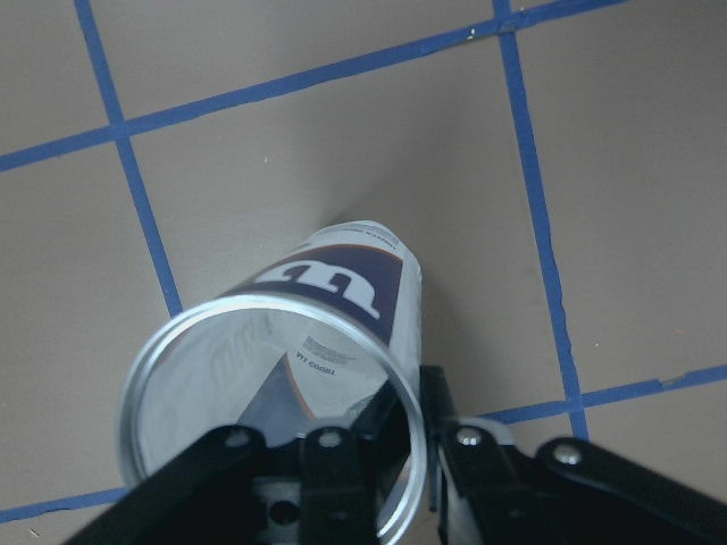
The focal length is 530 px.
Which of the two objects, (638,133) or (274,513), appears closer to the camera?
(274,513)

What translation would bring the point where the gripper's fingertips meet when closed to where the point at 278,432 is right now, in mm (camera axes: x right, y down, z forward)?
(-48, 24, 47)

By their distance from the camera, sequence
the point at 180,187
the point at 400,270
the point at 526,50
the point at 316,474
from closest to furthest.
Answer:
the point at 316,474 → the point at 400,270 → the point at 526,50 → the point at 180,187

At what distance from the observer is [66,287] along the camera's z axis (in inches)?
13.72

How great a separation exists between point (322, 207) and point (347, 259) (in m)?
0.14

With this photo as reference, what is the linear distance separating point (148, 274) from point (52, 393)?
11.1cm

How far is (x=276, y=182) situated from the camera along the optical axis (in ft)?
1.08

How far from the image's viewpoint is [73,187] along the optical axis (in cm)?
33.7

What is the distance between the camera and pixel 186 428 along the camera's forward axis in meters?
0.18

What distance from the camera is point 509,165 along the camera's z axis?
32.1 centimetres

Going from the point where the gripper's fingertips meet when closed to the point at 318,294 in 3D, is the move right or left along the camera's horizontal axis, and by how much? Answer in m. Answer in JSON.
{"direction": "left", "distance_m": 0.027}

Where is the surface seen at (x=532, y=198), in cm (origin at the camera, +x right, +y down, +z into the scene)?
(9.7, -4.4, 32.4)

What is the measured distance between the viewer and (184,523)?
0.09 meters

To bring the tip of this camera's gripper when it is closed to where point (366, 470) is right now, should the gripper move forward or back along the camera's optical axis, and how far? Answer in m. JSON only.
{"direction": "back", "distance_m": 0.053}

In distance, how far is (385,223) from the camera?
1.086ft

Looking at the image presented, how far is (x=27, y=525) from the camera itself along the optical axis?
0.38m

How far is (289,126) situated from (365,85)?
5.2 cm

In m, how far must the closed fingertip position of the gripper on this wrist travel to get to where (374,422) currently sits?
0.04

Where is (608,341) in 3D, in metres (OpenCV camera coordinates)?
(0.149, 0.045, 0.335)

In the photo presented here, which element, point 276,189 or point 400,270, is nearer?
point 400,270

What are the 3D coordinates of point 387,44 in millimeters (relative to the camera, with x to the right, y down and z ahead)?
(9, -133, 313)

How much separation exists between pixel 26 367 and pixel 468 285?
0.990 feet

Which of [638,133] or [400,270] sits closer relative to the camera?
[400,270]

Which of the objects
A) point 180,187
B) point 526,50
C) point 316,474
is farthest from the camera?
point 180,187

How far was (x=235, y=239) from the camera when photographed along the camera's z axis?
0.34 metres

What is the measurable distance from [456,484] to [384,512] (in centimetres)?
2.1

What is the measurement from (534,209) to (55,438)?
0.36m
